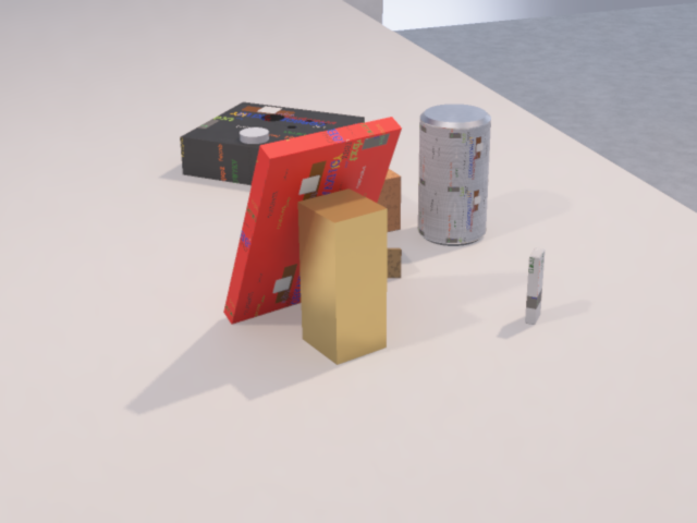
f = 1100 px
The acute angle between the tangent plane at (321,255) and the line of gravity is 0°.
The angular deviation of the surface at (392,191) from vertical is 0°.
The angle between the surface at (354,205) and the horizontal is 0°.
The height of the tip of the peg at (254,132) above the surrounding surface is 8 mm.
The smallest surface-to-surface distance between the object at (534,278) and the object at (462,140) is 142 mm.
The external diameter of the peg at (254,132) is 31 mm.
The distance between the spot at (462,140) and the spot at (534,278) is 173 mm.
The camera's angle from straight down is 65°.
